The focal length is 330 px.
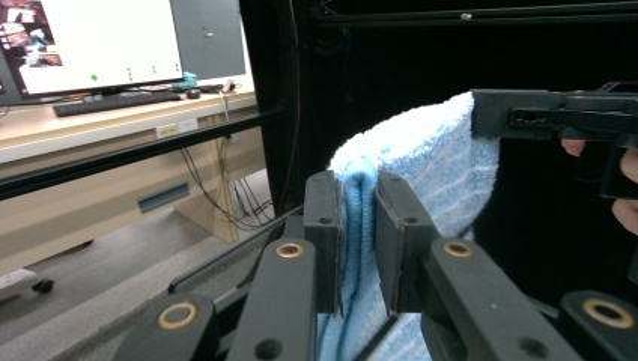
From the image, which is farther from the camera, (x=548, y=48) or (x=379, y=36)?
(x=379, y=36)

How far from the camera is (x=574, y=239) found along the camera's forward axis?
1.004 meters

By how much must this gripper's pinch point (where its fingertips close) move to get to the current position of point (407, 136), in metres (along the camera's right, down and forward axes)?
(0.025, -0.025, 0.016)

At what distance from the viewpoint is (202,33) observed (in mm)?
4171

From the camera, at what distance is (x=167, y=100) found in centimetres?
136.5

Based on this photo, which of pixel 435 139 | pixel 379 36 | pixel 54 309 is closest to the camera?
pixel 435 139

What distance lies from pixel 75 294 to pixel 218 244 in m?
0.623

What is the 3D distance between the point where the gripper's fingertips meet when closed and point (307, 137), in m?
1.245

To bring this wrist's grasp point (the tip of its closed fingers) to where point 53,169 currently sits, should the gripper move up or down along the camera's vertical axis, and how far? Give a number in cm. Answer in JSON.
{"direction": "up", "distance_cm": 3.5}

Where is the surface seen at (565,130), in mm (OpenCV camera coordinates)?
(123, -25, 162)

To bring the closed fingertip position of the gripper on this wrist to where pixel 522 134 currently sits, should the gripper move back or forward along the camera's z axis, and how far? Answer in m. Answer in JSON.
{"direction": "forward", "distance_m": 0.057}

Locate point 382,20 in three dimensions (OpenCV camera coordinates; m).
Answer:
(0.202, -0.511, 1.035)

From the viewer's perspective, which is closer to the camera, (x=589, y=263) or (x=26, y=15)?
(x=589, y=263)

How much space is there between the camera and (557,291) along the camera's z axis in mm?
1109

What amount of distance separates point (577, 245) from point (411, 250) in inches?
48.57

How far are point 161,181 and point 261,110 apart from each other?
50.2cm

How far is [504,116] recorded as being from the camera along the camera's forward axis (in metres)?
0.171

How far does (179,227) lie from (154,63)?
87.2cm

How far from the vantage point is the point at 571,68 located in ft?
2.670

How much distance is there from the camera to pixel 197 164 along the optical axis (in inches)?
55.38

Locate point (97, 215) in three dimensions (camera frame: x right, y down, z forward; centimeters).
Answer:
(-81.4, 12.8, 118.6)

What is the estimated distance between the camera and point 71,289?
1.408 metres

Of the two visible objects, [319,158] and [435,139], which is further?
[319,158]

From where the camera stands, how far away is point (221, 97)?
4.697 ft

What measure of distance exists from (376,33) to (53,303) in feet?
5.462

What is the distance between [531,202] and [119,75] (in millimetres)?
1652

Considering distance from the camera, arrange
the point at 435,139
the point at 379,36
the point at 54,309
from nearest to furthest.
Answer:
the point at 435,139
the point at 379,36
the point at 54,309
